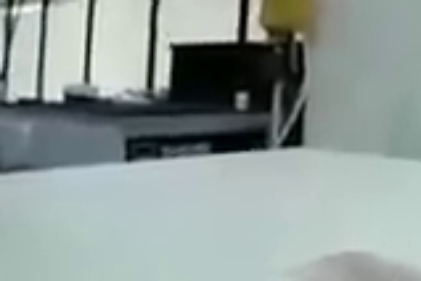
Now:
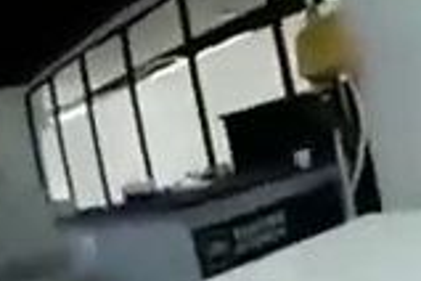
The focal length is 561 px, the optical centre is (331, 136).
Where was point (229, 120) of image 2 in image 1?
[177, 50]
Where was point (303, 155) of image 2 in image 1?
[242, 97]
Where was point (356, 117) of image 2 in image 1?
[300, 75]
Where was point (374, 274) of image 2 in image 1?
[309, 176]
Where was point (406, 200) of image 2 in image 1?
hidden
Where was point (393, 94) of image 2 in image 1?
[338, 63]
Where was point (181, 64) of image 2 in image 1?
out of view
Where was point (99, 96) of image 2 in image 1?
out of view
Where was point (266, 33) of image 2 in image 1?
out of view
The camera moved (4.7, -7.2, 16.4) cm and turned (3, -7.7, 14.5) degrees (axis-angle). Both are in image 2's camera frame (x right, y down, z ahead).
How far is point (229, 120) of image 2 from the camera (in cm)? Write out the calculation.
Match in image 1: (177, 50)
Lens distortion: too large to triangulate
Depth by eye ≈ 401.4 cm
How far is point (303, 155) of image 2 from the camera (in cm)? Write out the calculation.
Match in image 1: (242, 97)
Lens distortion: small
Corrected for the turn = (242, 97) rotated by (-3, 7.7, -14.5) degrees = (314, 140)
Parallax in y = 140 - 155 = -15 px
Pixels from centre = 140 - 136 = 4 px
Depth = (focal length · move down - pixels from centre · move ahead) / parallax = (561 · (-7.2) - 4 · 16.4) / (-15) = (-4039.2 - 65.6) / (-15) = -4104.8 / (-15) = 273.7 cm
